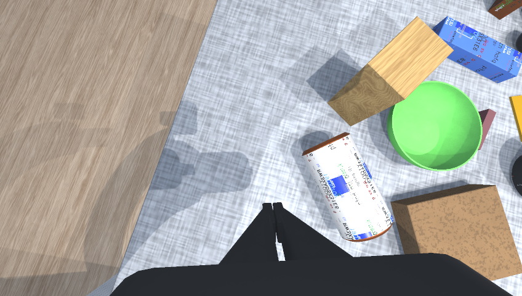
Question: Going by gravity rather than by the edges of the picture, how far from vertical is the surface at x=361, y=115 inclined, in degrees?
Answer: 0°

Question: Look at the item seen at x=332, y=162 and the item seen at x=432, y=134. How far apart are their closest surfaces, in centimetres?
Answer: 5.0 cm

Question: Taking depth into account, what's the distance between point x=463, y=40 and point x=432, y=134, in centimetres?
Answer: 14.2 cm

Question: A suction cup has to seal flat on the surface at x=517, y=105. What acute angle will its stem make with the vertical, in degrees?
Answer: 1°

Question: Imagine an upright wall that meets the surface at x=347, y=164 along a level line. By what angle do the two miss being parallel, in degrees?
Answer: 87°

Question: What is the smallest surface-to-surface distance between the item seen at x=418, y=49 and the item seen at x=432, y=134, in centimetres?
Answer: 1.0 cm

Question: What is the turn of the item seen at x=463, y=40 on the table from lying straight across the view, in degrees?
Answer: 28°

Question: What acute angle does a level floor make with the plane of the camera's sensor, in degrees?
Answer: 7°

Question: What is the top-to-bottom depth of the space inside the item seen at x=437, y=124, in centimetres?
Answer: 3.8 cm

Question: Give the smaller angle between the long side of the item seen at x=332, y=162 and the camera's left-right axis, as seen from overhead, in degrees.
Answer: 65°

